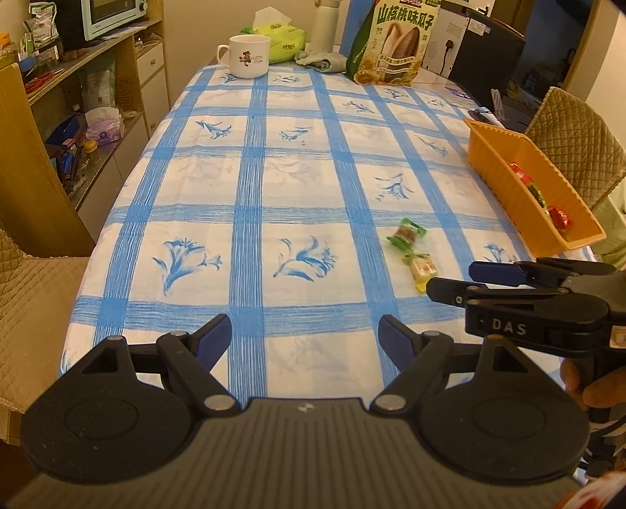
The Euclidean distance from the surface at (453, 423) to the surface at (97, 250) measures 31.6 centimetres.
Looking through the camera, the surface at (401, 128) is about 46.4 centimetres away.
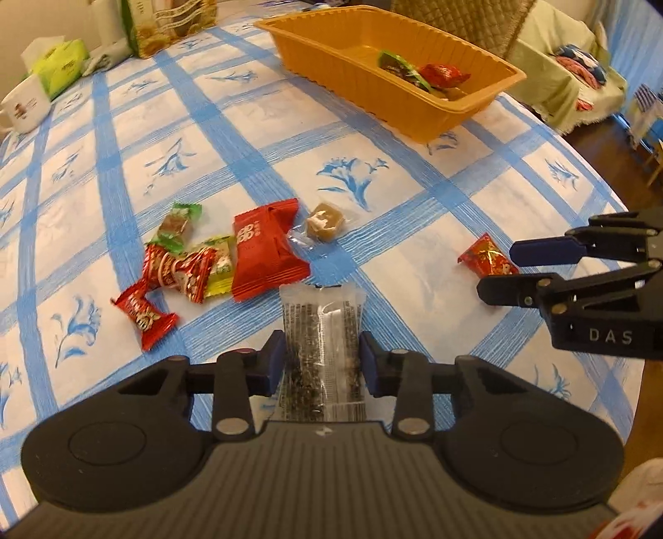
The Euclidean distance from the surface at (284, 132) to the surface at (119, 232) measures 17.1 centimetres.
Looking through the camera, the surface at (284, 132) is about 27.0 centimetres away.
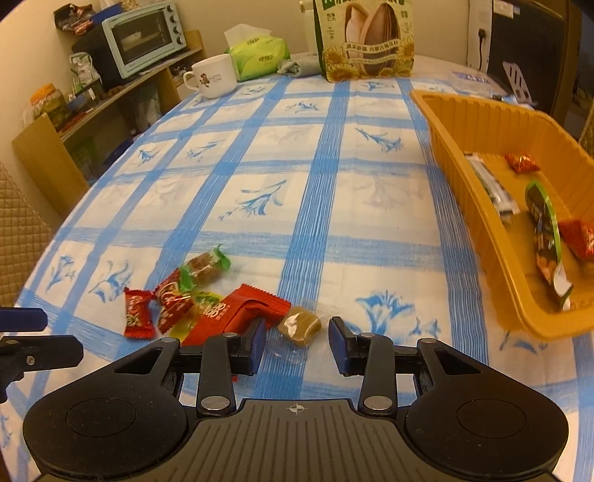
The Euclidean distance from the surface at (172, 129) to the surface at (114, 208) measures 20.8 centimetres.
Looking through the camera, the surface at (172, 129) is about 43.2 centimetres away.
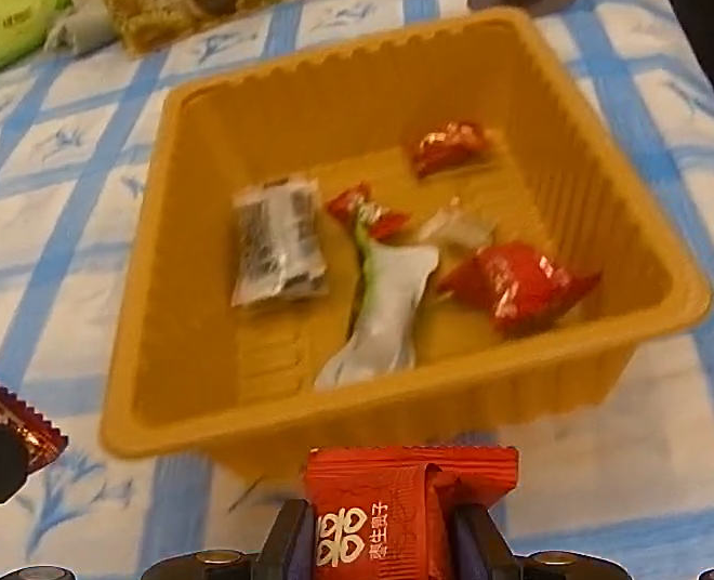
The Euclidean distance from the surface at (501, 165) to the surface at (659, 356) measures 16.6 centimetres.
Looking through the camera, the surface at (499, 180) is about 44.2 centimetres away.
